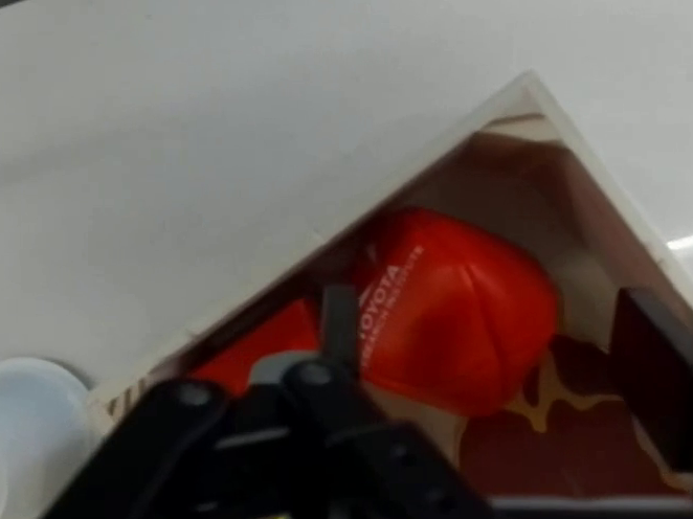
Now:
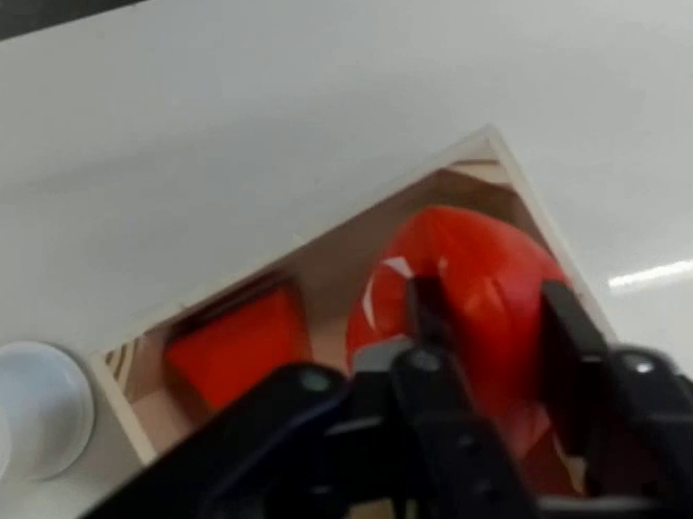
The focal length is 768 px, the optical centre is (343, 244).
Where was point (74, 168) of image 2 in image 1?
[68, 157]
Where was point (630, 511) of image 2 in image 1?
on the gripper
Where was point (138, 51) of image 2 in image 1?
[135, 20]
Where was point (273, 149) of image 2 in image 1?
[294, 125]
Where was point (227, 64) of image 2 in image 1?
[237, 30]
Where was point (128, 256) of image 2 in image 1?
[133, 255]
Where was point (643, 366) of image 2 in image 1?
on the gripper
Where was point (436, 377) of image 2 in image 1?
on the gripper
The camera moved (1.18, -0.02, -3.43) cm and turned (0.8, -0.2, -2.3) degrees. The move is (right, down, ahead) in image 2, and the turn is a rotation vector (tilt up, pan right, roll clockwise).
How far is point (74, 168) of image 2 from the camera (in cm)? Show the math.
Same point in image 1: (68, 157)
Lens distortion: small
Corrected for the turn = (68, 157) rotated by (-0.8, 0.2, 2.3) degrees = (75, 157)
Parallax in y = 157 − 168 = -11 px
Pixels from centre = 157 − 244 = -87 px
Depth = (focal length × move down − pixels from centre × move ahead) / parallax = (768 × (-0.02) − (-87) × (-3.43)) / (-11) = (-15.36 − 298.41) / (-11) = -313.77 / (-11) = 28.5 cm
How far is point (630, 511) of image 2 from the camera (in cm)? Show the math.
Same point in image 1: it moves with the camera, so can't triangulate
Depth by eye ≈ 9.6 cm
